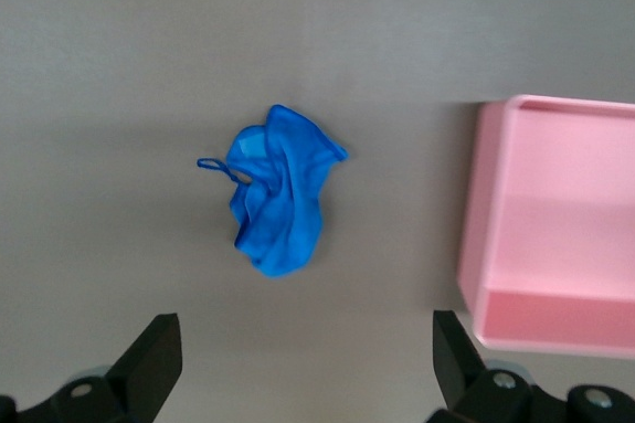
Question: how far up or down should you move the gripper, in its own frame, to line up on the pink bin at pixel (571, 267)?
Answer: 10cm down

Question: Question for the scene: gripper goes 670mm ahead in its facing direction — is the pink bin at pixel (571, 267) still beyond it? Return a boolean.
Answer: False

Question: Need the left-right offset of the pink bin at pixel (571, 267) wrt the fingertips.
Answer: 29cm to the right

